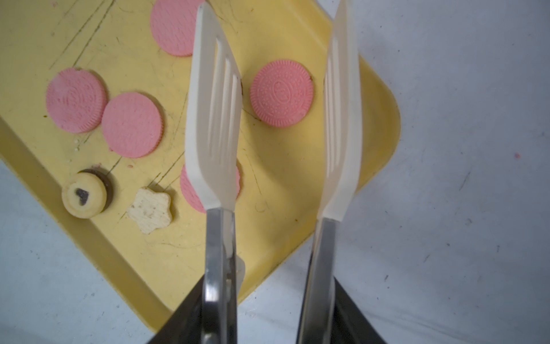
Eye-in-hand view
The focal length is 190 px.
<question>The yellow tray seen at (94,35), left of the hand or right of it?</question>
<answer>left</answer>
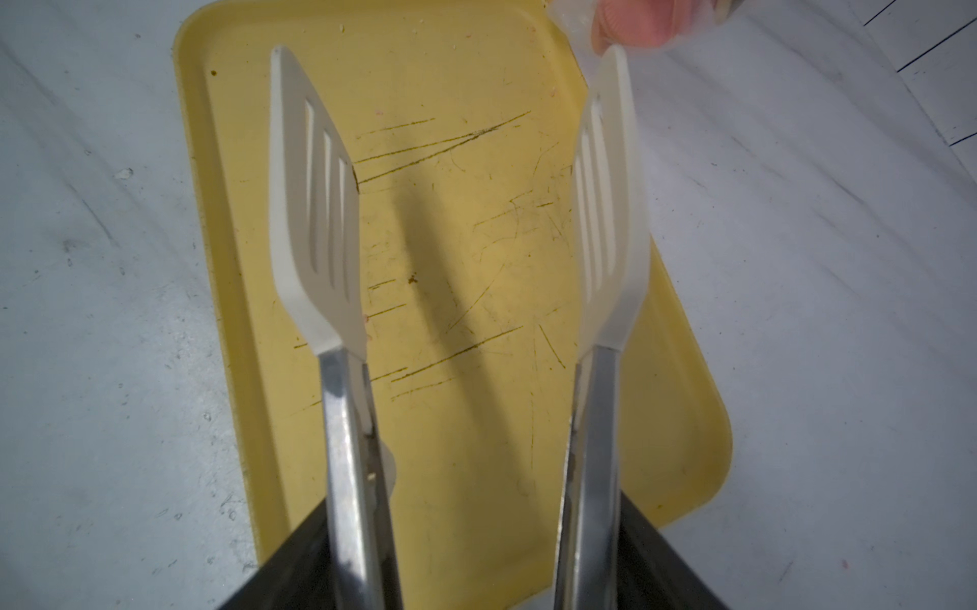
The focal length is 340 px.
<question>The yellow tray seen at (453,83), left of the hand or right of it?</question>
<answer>left</answer>
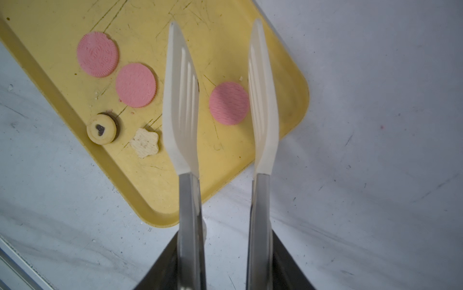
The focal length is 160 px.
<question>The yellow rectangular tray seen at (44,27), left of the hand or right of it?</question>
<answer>left</answer>
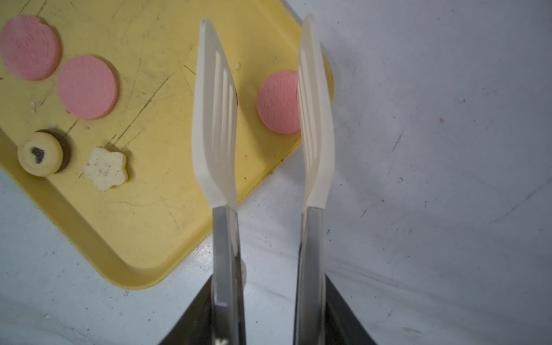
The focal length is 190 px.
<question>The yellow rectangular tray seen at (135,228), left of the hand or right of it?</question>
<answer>left</answer>
